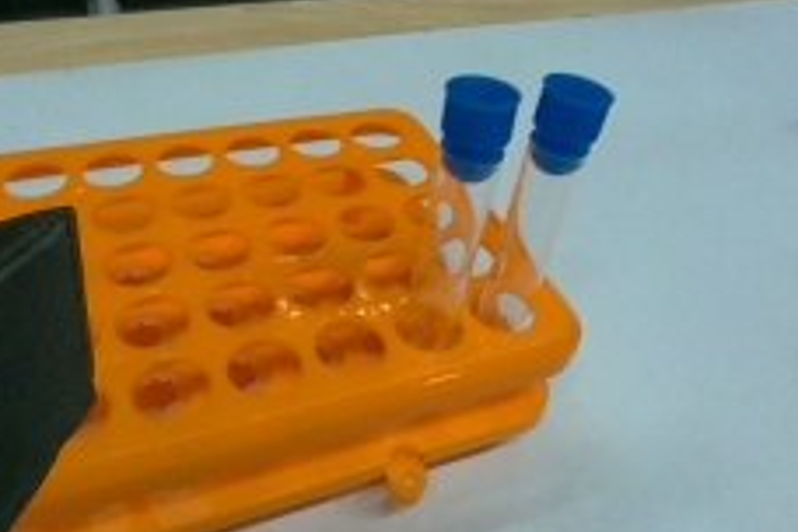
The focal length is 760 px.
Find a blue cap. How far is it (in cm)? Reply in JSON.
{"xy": [481, 99], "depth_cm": 15.9}
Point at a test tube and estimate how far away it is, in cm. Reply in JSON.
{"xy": [575, 103], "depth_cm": 16.6}
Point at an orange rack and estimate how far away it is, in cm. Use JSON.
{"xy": [271, 407], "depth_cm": 17.6}
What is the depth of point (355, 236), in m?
0.234
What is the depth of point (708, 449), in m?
0.240
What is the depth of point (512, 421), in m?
0.217
